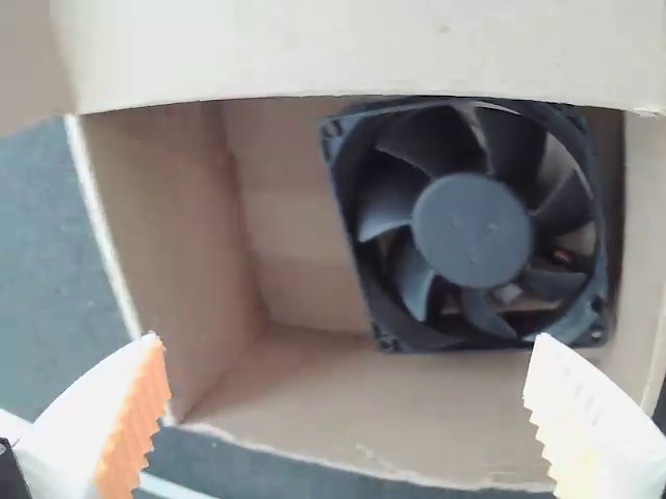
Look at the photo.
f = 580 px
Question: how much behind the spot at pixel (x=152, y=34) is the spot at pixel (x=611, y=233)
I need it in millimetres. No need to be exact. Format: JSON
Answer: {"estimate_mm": 69}

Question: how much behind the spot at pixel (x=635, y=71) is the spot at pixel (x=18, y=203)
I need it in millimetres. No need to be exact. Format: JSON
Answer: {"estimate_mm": 223}

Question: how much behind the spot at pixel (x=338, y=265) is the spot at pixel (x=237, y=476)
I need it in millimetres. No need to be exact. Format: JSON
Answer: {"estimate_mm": 95}

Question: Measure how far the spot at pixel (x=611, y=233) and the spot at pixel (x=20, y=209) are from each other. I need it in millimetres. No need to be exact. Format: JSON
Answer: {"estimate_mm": 350}

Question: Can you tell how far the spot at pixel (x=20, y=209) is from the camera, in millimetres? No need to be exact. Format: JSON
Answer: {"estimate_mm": 330}

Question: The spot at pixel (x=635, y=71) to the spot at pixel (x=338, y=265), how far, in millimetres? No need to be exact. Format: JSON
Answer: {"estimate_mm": 173}

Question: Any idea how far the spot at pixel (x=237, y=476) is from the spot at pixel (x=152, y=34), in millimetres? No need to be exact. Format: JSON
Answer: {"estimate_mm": 298}

